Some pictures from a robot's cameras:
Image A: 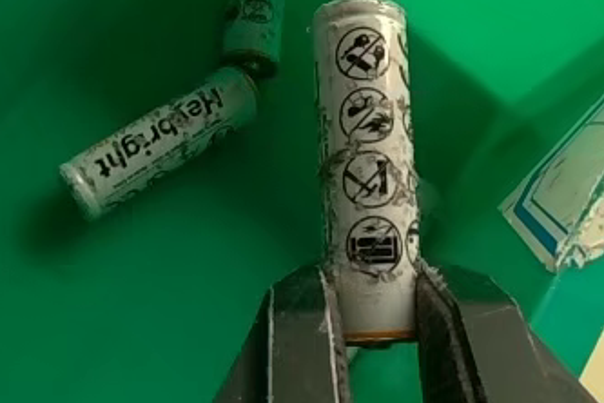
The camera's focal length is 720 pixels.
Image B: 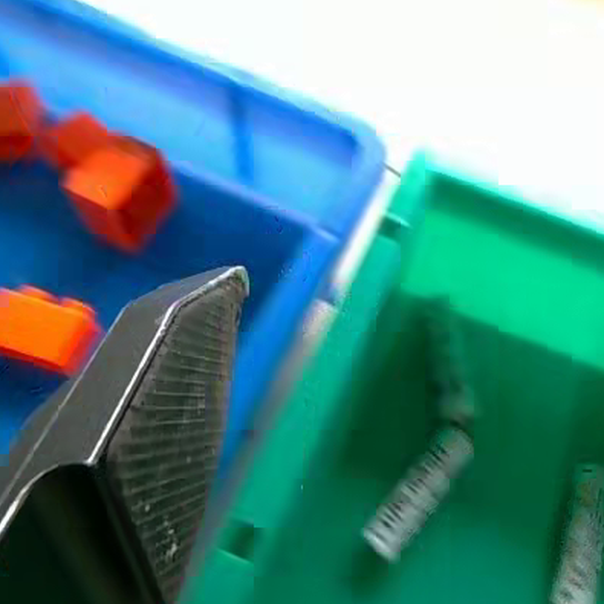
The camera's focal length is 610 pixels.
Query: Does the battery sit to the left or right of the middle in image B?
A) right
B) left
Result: A
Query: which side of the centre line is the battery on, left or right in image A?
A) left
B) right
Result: A
